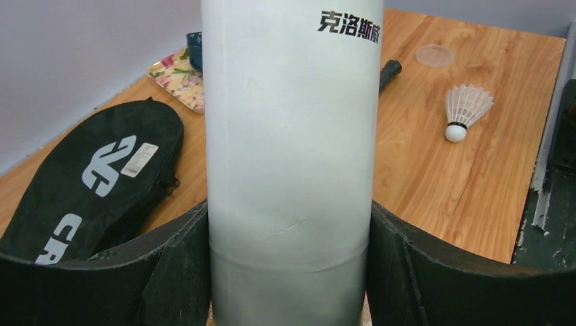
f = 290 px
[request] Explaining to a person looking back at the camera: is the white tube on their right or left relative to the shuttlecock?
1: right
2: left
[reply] 1
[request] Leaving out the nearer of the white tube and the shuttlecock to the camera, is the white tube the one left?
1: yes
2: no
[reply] 2
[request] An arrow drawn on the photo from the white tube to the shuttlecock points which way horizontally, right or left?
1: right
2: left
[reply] 1
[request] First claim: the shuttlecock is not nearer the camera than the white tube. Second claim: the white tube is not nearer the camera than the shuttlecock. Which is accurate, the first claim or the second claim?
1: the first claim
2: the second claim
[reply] 1
